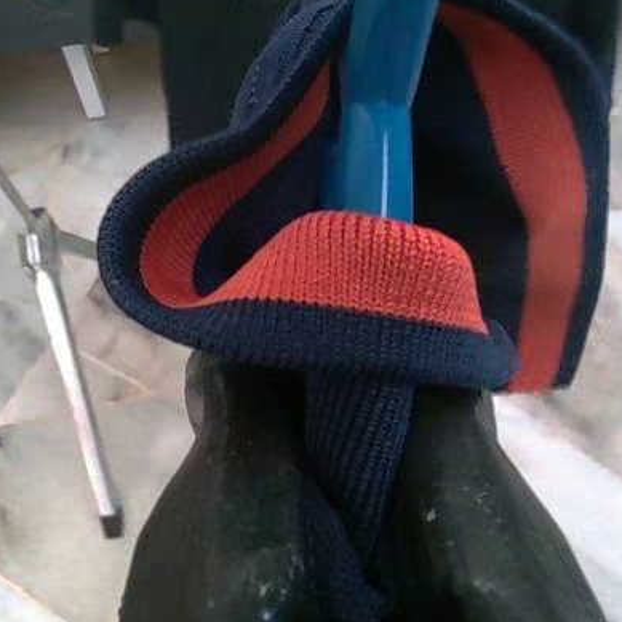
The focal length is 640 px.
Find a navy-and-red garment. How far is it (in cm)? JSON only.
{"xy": [219, 250], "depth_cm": 8.8}
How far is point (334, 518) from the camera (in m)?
0.06
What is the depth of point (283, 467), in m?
0.06
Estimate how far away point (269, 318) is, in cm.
6.2
